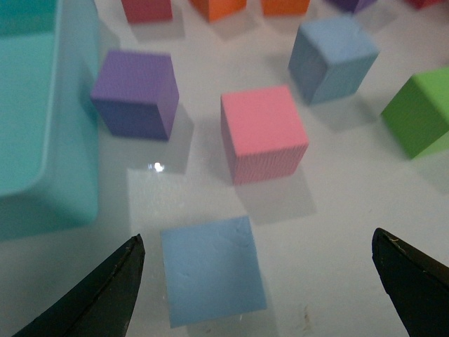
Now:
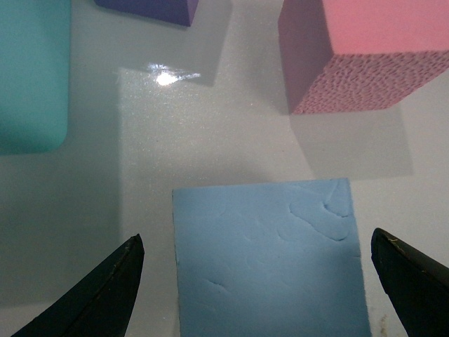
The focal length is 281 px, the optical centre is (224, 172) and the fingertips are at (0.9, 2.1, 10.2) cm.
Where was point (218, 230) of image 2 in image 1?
[184, 248]
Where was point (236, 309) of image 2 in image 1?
[194, 285]
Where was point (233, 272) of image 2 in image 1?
[192, 267]
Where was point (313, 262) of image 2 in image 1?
[231, 258]
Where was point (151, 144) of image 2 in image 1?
[149, 214]
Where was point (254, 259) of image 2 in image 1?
[202, 260]
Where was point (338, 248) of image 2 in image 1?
[244, 250]
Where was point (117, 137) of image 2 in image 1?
[128, 211]
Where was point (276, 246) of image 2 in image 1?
[213, 253]
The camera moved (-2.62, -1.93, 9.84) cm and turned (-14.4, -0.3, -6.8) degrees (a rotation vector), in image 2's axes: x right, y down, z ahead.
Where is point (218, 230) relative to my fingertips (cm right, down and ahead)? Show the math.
In image 1: (184, 248)
Lens distortion: small
Without the rotation = (184, 248) rotated by (14.4, 0.3, 6.8) degrees = (182, 171)
Disparity in y = 171 - 230 = -59 px
Pixels from centre = 171 - 172 = -1 px
Depth = (focal length * move down - pixels from centre * move ahead) / disparity = (281 * (-1.93) - (-1) * 9.84) / (-59) = (-542.33 - (-9.84)) / (-59) = -532.49 / (-59) = 9.0 cm
Right of the camera = (x - centre x) * depth / focal length = (218 - 224) * 9.0 / 281 = -0.2 cm
Down from the camera = (y - centre y) * depth / focal length = (230 - 172) * 9.0 / 281 = 1.9 cm
From the fingertips = (right, down, depth) - fingertips = (-0.2, 1.9, 9.0) - (0.9, 2.1, 10.2) = (-1.1, -0.2, -1.2) cm
If I closed now, would that point be between the fingertips? yes
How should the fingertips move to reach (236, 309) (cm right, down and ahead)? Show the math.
In image 1: (194, 285)
Lens distortion: small
Without the rotation = (194, 285) rotated by (14.4, 0.3, 6.8) degrees = (189, 205)
Disparity in y = 205 - 309 = -104 px
Pixels from centre = 205 - 172 = 33 px
Depth = (focal length * move down - pixels from centre * move ahead) / disparity = (281 * (-1.93) - 33 * 9.84) / (-104) = (-542.33 - 324.72) / (-104) = -867.05 / (-104) = 8.3 cm
Right of the camera = (x - centre x) * depth / focal length = (236 - 224) * 8.3 / 281 = 0.4 cm
Down from the camera = (y - centre y) * depth / focal length = (309 - 172) * 8.3 / 281 = 4.0 cm
From the fingertips = (right, down, depth) - fingertips = (0.4, 4.0, 8.3) - (0.9, 2.1, 10.2) = (-0.5, 1.9, -1.9) cm
If I closed now, would that point be between the fingertips? maybe
